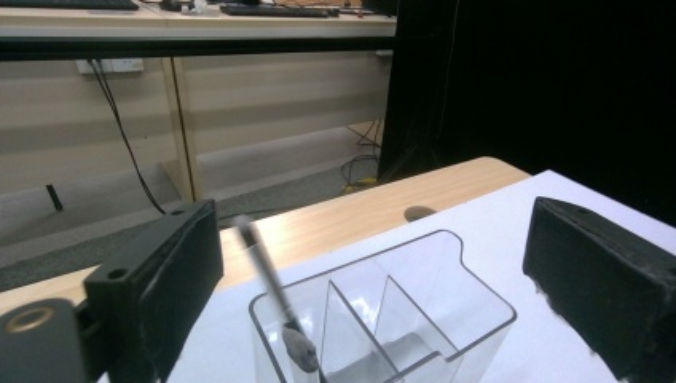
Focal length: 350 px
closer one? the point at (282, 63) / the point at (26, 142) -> The point at (26, 142)
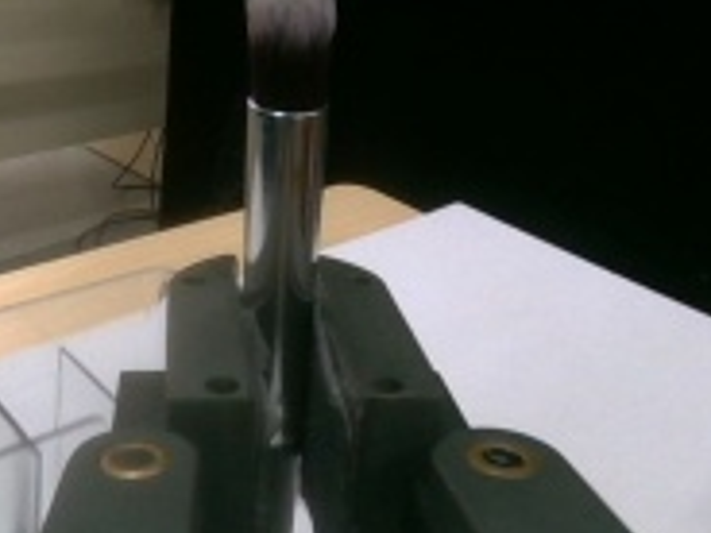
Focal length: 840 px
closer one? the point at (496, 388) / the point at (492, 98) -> The point at (496, 388)
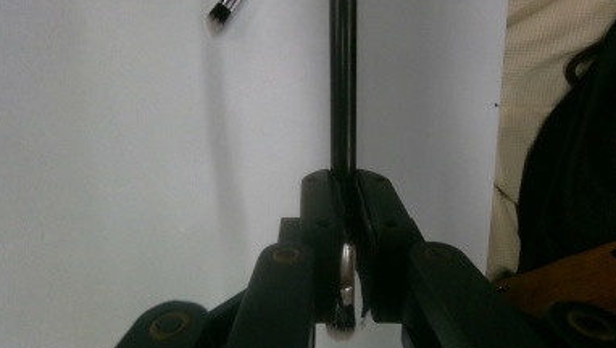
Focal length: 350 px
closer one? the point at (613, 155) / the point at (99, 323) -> The point at (99, 323)
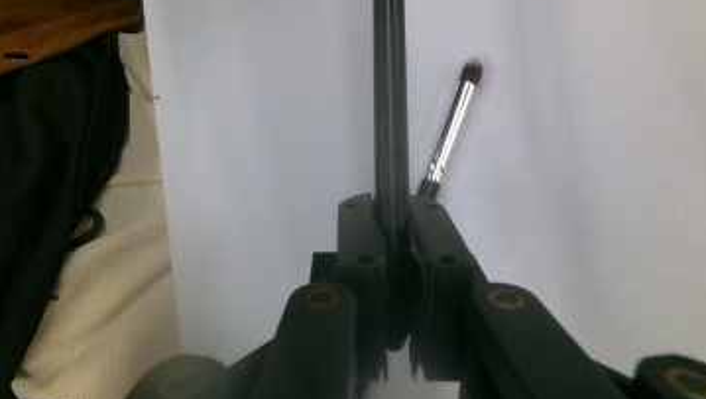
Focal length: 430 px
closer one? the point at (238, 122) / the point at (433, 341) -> The point at (433, 341)
